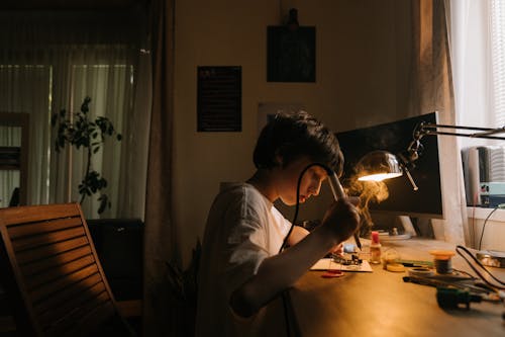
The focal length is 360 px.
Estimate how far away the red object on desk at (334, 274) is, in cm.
108.3
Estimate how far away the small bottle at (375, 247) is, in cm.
130.2
